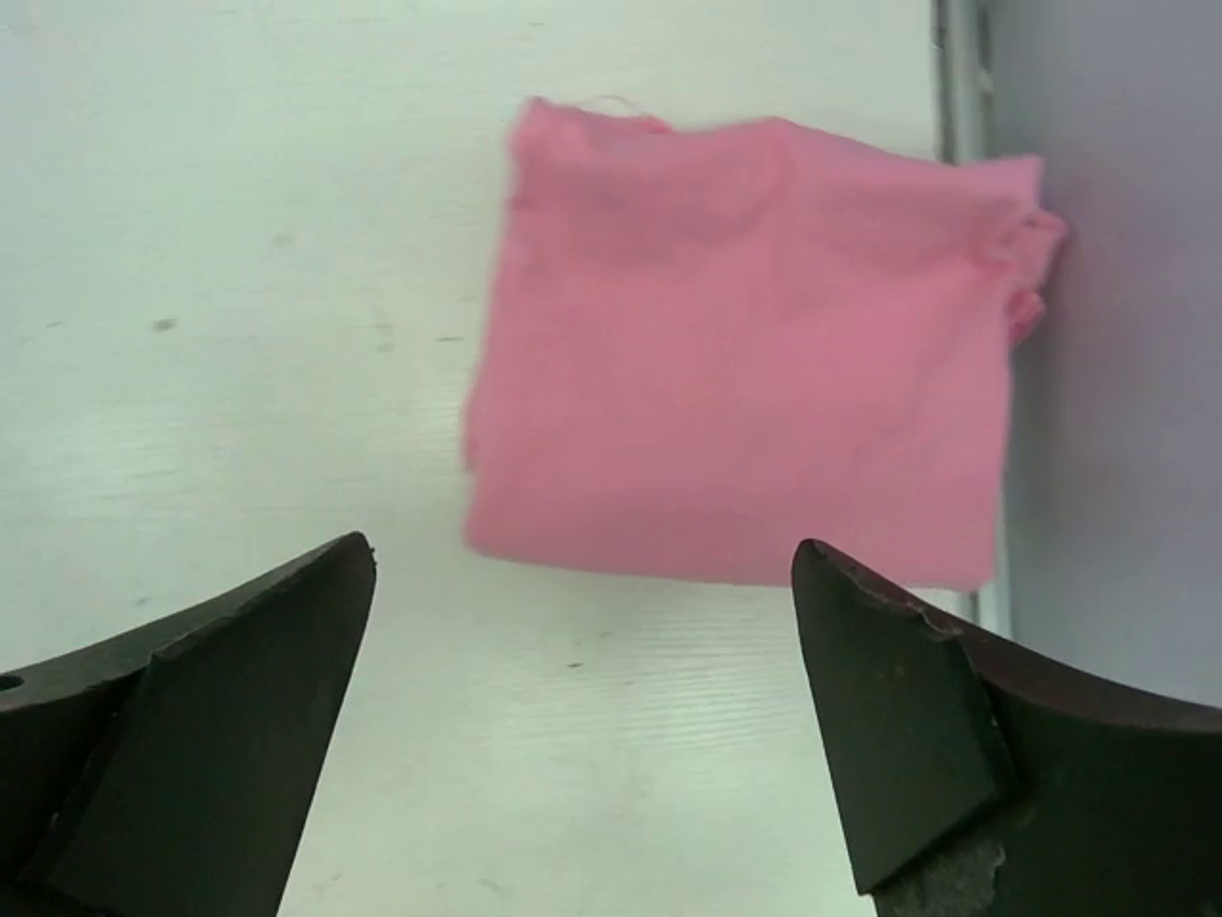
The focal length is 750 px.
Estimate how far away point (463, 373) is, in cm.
36.8
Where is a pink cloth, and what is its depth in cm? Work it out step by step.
Location: (757, 323)
Edges: (489, 316), (1008, 394)
Size in the image = sqrt((1008 - 489)**2 + (394 - 316)**2) = 525 px
Physical size ~ 25.3 cm
Distance = focal length * physical size / size in the image = 750 * 25.3 / 525 = 36.1 cm
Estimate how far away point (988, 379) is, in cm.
35.5
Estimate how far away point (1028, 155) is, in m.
0.333
